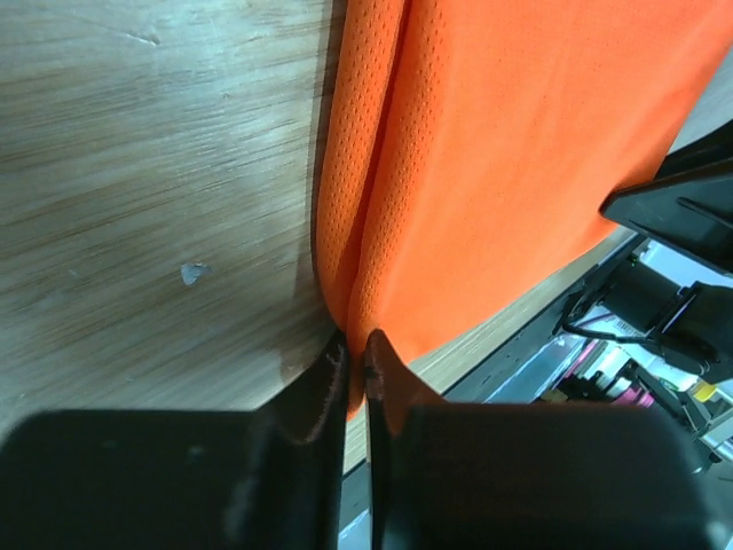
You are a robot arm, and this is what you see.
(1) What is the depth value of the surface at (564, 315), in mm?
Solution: 449
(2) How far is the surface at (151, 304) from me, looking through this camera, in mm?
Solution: 86
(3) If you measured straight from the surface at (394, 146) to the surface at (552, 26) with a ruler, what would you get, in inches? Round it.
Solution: 2
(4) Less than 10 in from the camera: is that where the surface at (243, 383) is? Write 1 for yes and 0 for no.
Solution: 1
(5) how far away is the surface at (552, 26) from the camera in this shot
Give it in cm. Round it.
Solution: 11
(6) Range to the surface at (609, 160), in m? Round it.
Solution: 0.21
